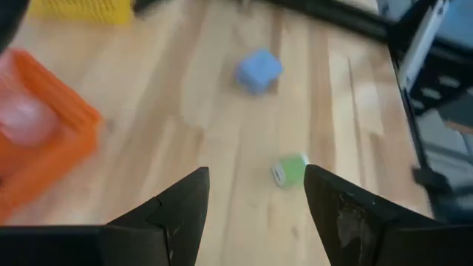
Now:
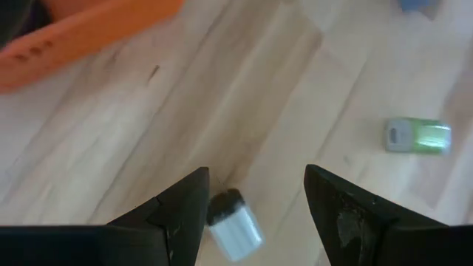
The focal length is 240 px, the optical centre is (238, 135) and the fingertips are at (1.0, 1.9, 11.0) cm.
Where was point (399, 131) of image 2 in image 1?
[278, 171]
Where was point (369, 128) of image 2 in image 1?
[261, 176]
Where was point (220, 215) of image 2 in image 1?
out of view
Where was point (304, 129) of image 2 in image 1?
[212, 193]
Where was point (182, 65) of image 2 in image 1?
[105, 180]
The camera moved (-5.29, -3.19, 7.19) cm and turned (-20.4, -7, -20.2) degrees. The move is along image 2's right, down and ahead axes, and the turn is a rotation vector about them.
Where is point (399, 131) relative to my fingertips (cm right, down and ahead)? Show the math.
Match in image 1: (278, 171)
Lens distortion: small
Corrected for the turn = (278, 171) rotated by (20.4, 7, 20.2) degrees = (308, 103)
Shift in x = 308 - 399 = -91 px
Pixels from centre = 308 - 238 = 70 px
Depth = (focal length * move right - pixels from centre * move ahead) / shift = (240 * (-5.29) - 70 * 7.19) / (-91) = (-1269.6 - 503.3) / (-91) = -1772.9 / (-91) = 19.5 cm
Right of the camera: about 13.3 cm
Down from the camera: about -0.3 cm
Offset = (right, down, depth) - fingertips = (13.3, -0.3, 19.5) - (1.0, 1.9, 11.0) = (12.3, -2.2, 8.5) cm
Would closing now pinch that exact spot? no
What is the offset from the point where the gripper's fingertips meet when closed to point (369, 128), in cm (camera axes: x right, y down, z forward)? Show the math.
Match in image 1: (261, 176)
Lens distortion: small
Corrected for the turn = (261, 176) rotated by (20.4, 7, 20.2) degrees = (290, 102)
Shift in x = 290 - 369 = -79 px
Pixels from centre = 290 - 238 = 52 px
Depth = (focal length * move right - pixels from centre * move ahead) / shift = (240 * (-5.29) - 52 * 7.19) / (-79) = (-1269.6 - 373.88) / (-79) = -1643.48 / (-79) = 20.8 cm
Right of the camera = (x - centre x) * depth / focal length = (369 - 238) * 20.8 / 240 = 11.4 cm
Down from the camera = (y - centre y) * depth / focal length = (128 - 135) * 20.8 / 240 = -0.6 cm
Offset = (right, down, depth) - fingertips = (11.4, -0.6, 20.8) - (1.0, 1.9, 11.0) = (10.4, -2.5, 9.8) cm
Would closing now pinch that exact spot? no
